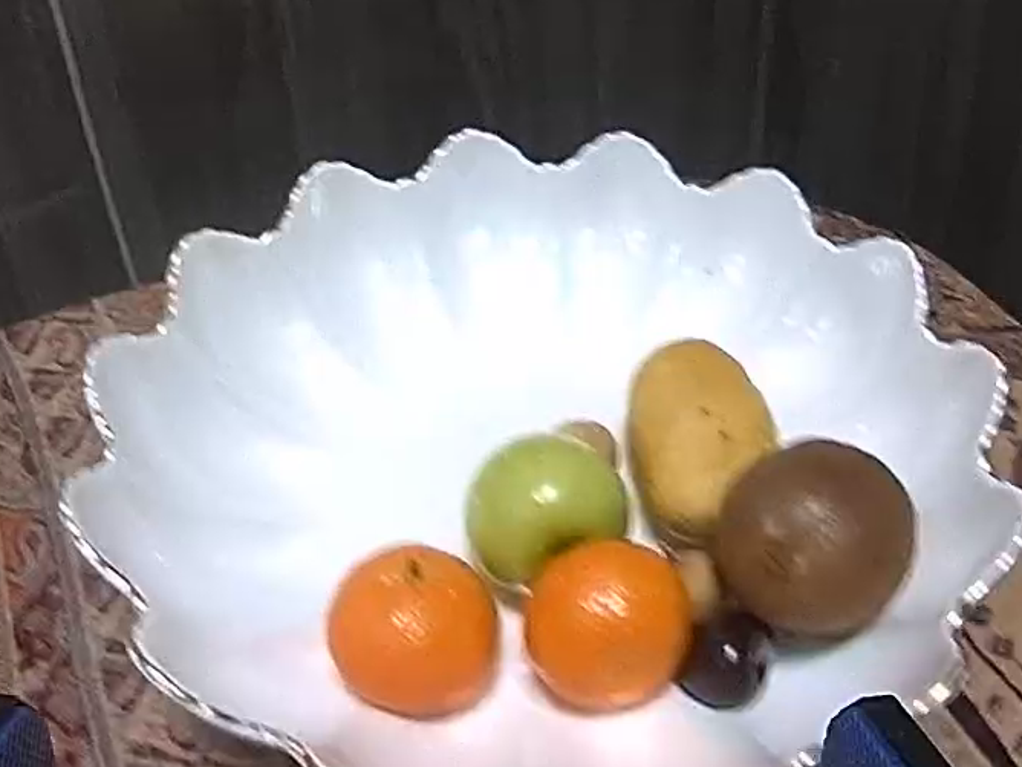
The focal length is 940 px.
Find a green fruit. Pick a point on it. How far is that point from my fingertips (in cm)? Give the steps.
Where the fingertips would meet: at (436, 681), depth ≈ 13.1 cm
Green fruit: at (545, 496), depth ≈ 26.0 cm
Ahead = object depth - fingertip depth = 26.0 - 13.1 = 12.9 cm
Right of the fingertips ≈ 3.0 cm
Down from the fingertips ≈ -1.8 cm
Total distance = √(ahead² + right² + down²) = √(12.9² + 3.0² + (-1.8)²) = 13.4 cm
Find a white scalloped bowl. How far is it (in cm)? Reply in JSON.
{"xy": [315, 400], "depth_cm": 33.9}
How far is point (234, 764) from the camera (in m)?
0.257
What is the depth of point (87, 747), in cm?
25.9
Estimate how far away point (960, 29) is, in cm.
42.2
